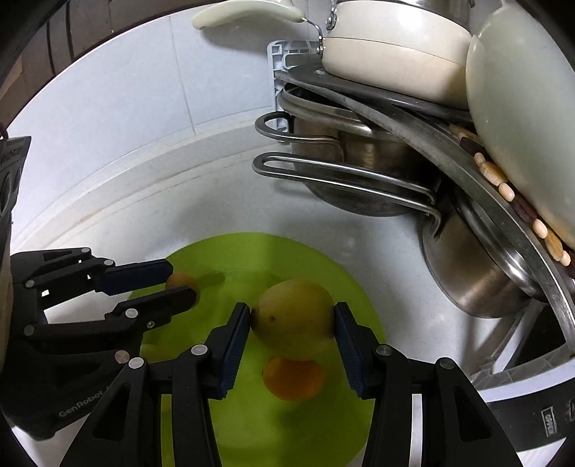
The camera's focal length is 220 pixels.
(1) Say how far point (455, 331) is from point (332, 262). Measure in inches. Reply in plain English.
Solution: The vector from point (455, 331) to point (332, 262) has a length of 5.3 inches.
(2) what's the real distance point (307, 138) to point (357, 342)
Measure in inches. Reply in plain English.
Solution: Going straight from point (307, 138) to point (357, 342) covers 6.1 inches.
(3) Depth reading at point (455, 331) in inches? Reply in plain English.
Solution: From where the picture was taken, point (455, 331) is about 5.7 inches away.
